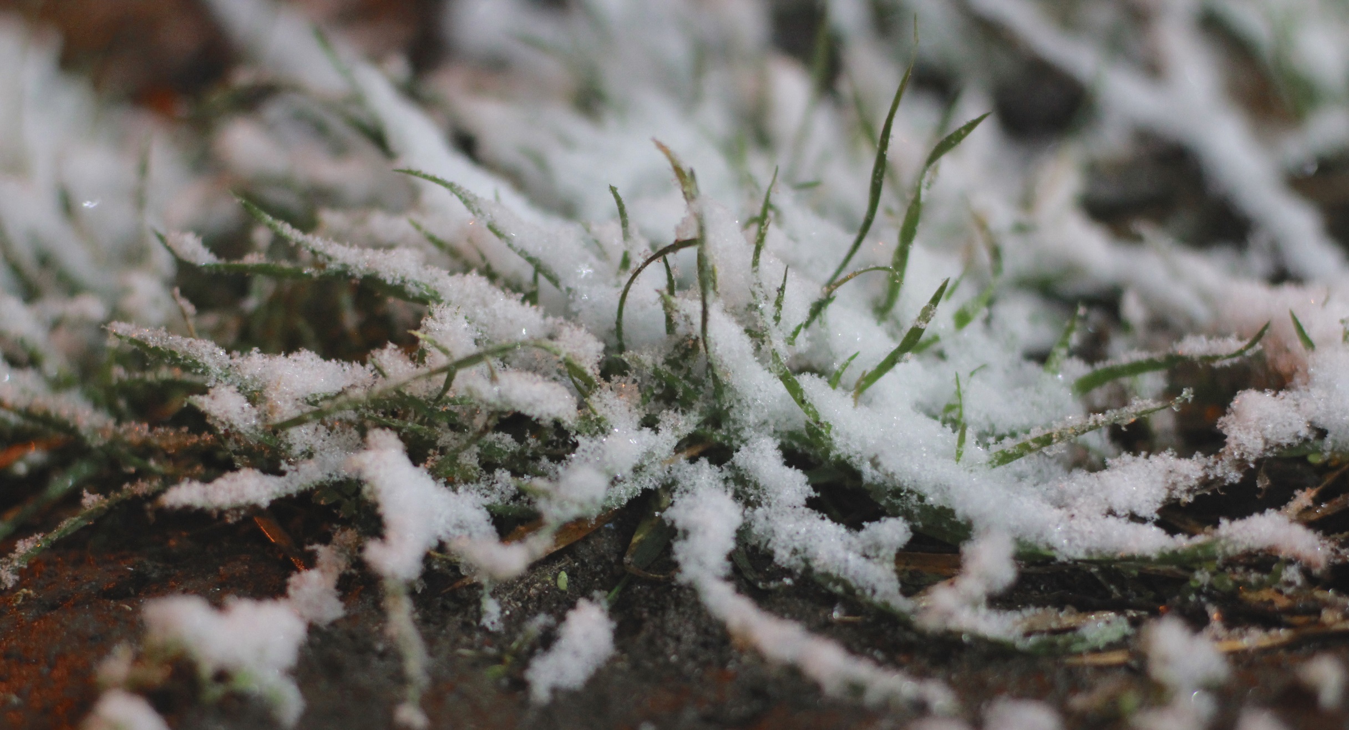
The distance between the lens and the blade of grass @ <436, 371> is 92 millimetres.
